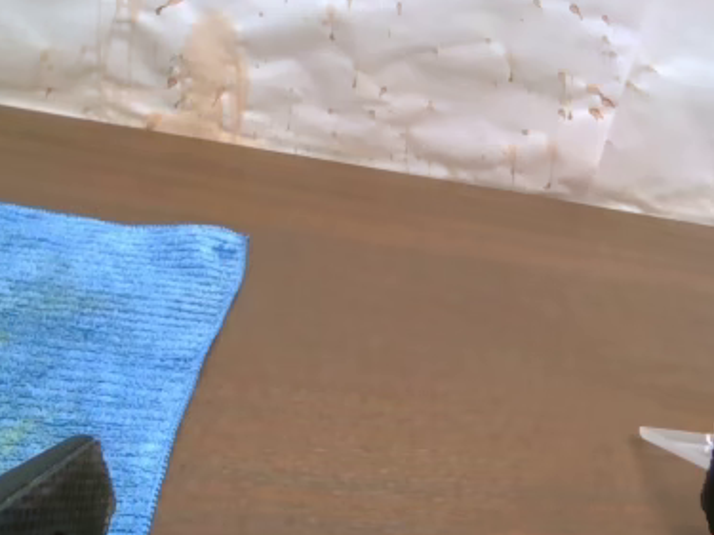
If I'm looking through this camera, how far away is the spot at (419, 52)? 56.5 cm.
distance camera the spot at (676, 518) About 31.0 cm from the camera.
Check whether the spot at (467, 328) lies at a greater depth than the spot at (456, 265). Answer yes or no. No
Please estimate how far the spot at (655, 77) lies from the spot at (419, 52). It comes to 23.0 cm.
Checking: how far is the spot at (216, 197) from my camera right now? The depth is 51.1 cm.
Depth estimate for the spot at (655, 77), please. Maybe 57.2 cm.
